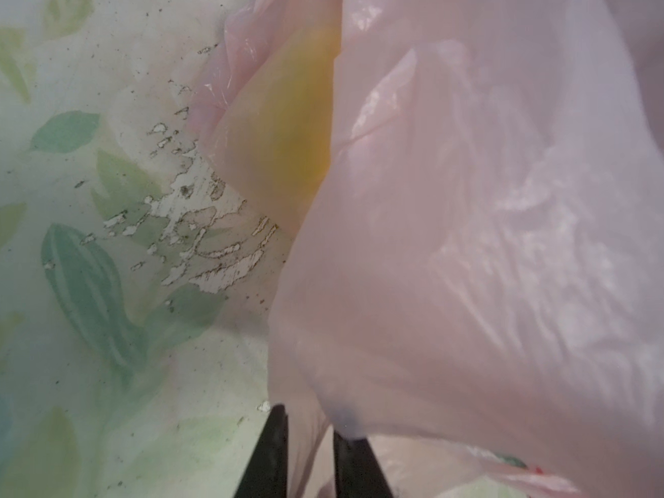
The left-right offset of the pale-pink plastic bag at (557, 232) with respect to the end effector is 4.0 centimetres right.
